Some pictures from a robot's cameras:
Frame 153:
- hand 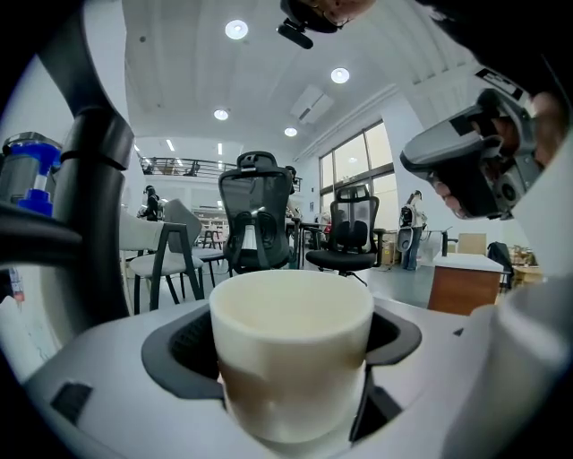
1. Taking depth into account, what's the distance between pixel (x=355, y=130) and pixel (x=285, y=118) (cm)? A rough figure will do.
273cm.
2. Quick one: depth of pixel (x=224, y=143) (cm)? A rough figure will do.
503cm.
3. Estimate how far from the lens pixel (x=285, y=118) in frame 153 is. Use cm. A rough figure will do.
445cm.
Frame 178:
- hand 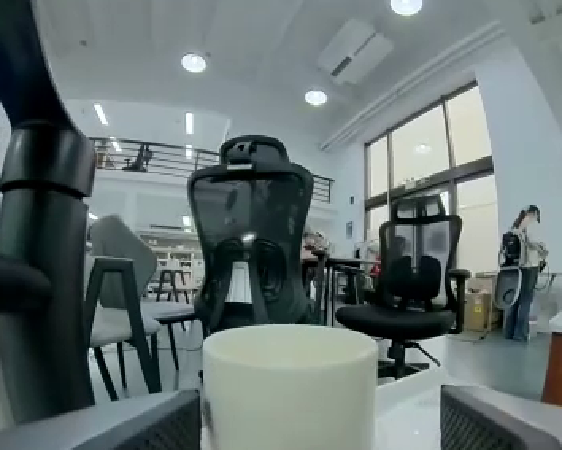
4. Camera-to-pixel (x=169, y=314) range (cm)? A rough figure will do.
95cm.
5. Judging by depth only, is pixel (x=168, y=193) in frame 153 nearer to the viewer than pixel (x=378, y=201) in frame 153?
No.
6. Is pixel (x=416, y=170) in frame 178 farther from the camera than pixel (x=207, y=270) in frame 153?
Yes.
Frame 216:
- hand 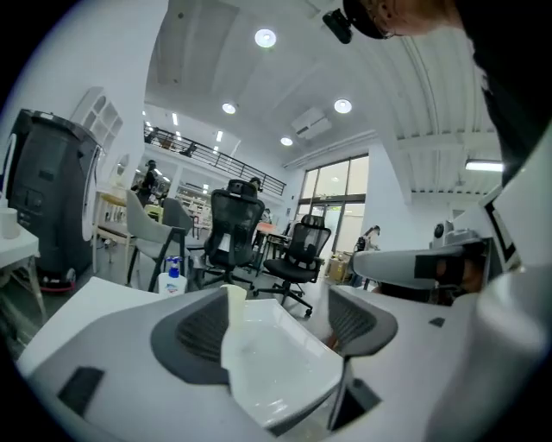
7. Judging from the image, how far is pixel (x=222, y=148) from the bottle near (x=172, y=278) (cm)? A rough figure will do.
785cm.
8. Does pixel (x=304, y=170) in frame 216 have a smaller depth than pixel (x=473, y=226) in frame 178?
No.
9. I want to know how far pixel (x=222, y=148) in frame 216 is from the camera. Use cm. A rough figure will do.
631cm.
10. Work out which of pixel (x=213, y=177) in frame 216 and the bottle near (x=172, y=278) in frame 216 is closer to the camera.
The bottle near (x=172, y=278) in frame 216.
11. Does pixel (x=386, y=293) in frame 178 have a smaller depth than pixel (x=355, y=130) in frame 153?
Yes.
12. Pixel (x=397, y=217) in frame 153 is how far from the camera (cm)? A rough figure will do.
305cm.
